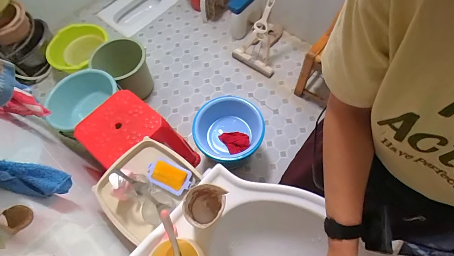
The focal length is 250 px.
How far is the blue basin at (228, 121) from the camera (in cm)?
120.7
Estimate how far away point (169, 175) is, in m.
0.725
